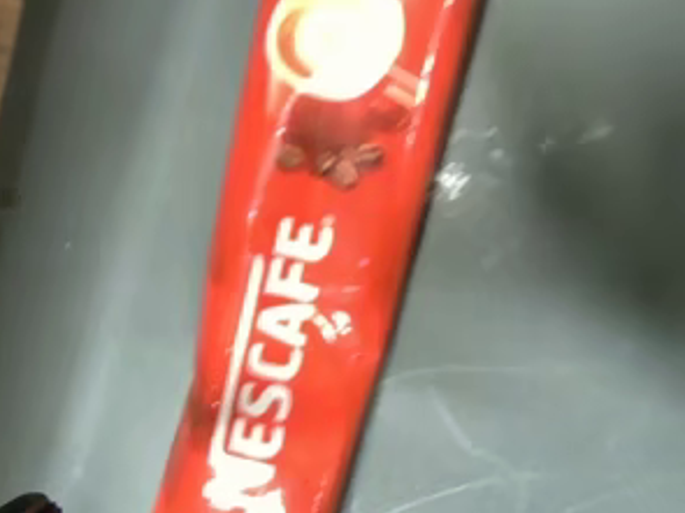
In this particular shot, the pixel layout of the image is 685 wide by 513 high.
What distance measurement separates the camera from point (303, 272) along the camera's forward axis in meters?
0.109

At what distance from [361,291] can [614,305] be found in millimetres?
37

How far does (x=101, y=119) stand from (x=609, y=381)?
8.8 centimetres

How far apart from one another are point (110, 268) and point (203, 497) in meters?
0.040

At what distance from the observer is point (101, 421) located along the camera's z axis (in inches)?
5.33

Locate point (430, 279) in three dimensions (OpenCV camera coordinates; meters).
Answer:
(0.014, 0.004, 0.115)

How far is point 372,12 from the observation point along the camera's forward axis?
0.326 ft

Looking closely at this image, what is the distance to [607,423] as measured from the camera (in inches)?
4.43

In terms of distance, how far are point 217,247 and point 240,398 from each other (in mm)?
23

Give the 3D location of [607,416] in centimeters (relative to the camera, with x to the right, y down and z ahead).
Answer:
(4.1, 2.5, 11.2)

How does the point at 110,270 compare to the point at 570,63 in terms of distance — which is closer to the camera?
the point at 570,63

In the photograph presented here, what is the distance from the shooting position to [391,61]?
10.0 cm

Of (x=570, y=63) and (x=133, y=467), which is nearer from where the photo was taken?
(x=570, y=63)

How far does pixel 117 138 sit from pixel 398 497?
0.073 meters

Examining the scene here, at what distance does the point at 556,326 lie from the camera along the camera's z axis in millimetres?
112

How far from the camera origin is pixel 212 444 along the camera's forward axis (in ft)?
0.389

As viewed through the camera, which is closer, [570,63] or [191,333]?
[570,63]

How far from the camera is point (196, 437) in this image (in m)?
0.120

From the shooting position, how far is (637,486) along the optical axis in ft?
0.372

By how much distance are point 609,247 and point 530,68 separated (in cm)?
2.8

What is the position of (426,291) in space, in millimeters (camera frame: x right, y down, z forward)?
(13, 5, 116)
